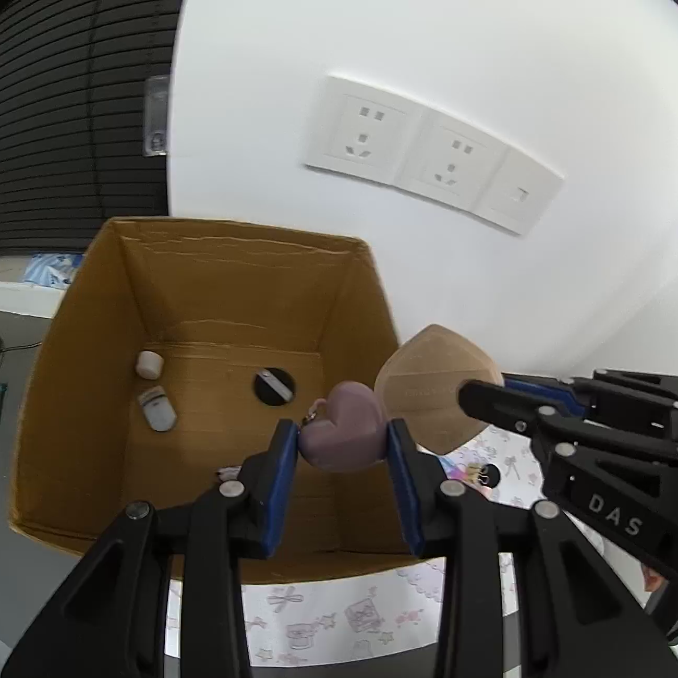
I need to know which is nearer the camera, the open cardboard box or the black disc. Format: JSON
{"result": "open cardboard box"}
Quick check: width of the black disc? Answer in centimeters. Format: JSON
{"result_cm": 5.7}
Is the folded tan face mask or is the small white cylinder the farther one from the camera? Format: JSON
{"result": "small white cylinder"}
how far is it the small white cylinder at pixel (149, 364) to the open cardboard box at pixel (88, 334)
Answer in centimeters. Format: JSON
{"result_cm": 13.2}
